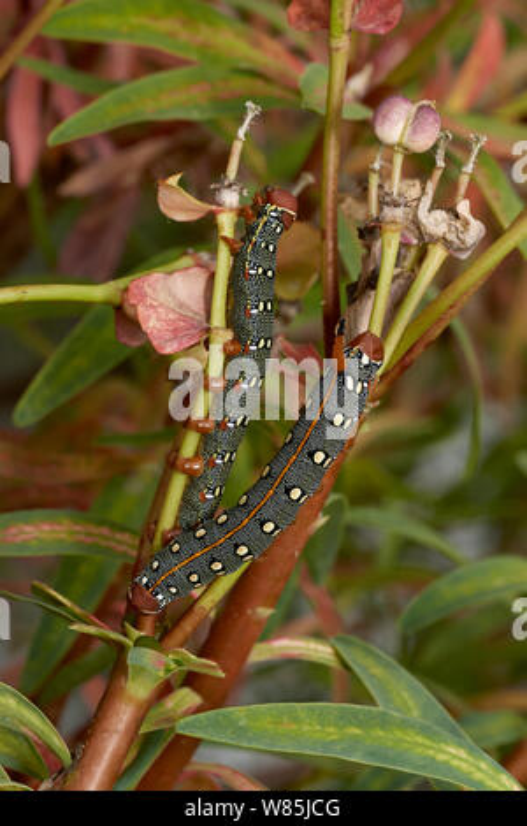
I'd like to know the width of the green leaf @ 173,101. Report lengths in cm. approximately 1.0 cm
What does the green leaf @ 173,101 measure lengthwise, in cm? approximately 5.0 cm
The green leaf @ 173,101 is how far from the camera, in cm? approximately 32.5 cm
